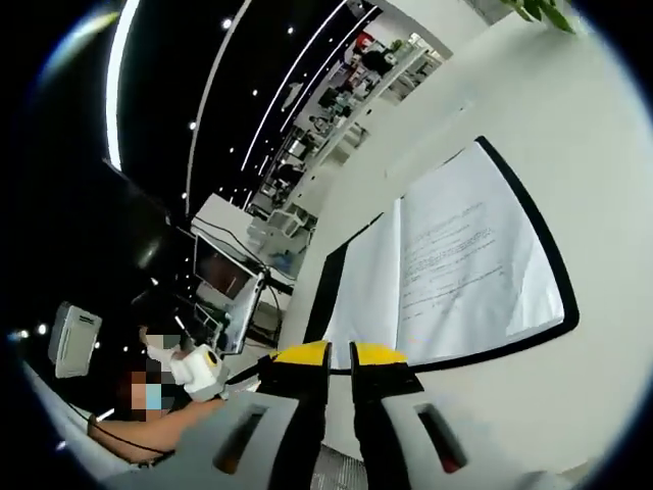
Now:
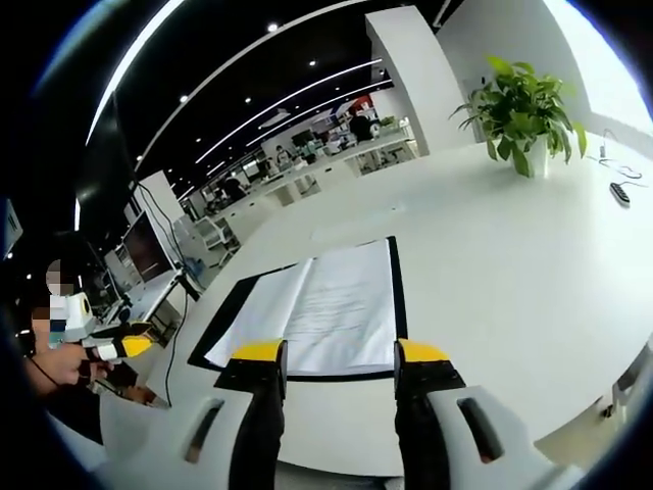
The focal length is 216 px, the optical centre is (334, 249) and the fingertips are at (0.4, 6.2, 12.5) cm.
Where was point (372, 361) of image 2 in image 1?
[537, 319]
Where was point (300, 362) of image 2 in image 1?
[435, 344]
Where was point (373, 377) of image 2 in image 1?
[539, 340]
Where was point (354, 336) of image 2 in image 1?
[497, 285]
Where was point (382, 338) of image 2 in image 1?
[537, 277]
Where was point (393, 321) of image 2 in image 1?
[540, 247]
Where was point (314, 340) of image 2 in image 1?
[443, 306]
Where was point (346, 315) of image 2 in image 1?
[474, 258]
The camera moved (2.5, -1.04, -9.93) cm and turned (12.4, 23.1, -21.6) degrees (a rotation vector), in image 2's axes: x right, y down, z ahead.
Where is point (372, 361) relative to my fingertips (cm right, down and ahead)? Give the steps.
In image 1: (537, 319)
Lens distortion: too large to triangulate
Depth ≈ 23.0 cm
Right of the camera ≈ 4.5 cm
Down from the camera ≈ 13.3 cm
From the fingertips = (right, down, depth) - fingertips = (4.5, 13.3, 23.0) - (0.4, 6.2, 12.5) = (4.1, 7.1, 10.5) cm
Between the fingers? no
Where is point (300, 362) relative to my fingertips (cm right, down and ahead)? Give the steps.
In image 1: (435, 344)
Lens distortion: significant, but it mostly cancels in the depth
Without the rotation = (435, 344) rotated by (-12.4, -23.1, 21.6) degrees = (297, 414)
Shift in y = 414 - 362 = 52 px
Pixels from centre = 414 - 249 = 165 px
Depth = (focal length * move down - pixels from centre * move ahead) / shift = (216 * (-1.04) - 165 * (-9.93)) / 52 = (-224.64 - (-1638.45)) / 52 = 1413.81 / 52 = 27.2 cm
Right of the camera ≈ -4.9 cm
Down from the camera ≈ 16.0 cm
From the fingertips = (right, down, depth) - fingertips = (-4.9, 16.0, 27.2) - (0.4, 6.2, 12.5) = (-5.3, 9.8, 14.7) cm
Between the fingers? no
